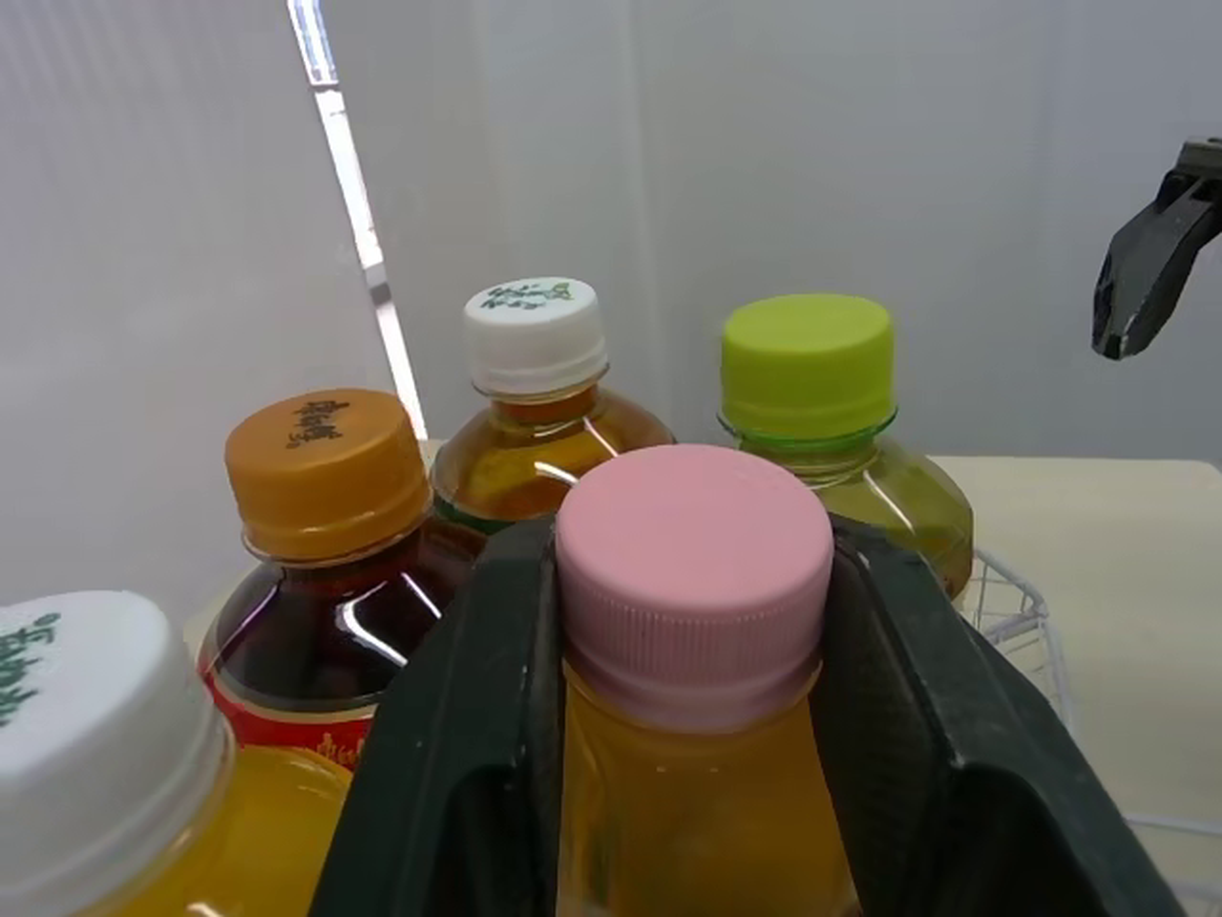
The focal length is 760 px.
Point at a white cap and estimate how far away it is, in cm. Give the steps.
Position in the image: (537, 342)
Opposite edges: (466, 349), (599, 324)
Apparent size = √((599 - 466)² + (349 - 324)²) = 135 px
Real size ≈ 2.7 cm
Distance = focal length × real size / apparent size = 760 × 2.7 / 135 = 15.2 cm
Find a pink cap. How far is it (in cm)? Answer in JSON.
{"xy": [694, 549], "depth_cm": 7.9}
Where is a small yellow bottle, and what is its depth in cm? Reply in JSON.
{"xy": [138, 812], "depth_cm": 7.3}
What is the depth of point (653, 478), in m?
0.09
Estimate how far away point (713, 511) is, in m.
0.09
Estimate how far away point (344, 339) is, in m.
0.81
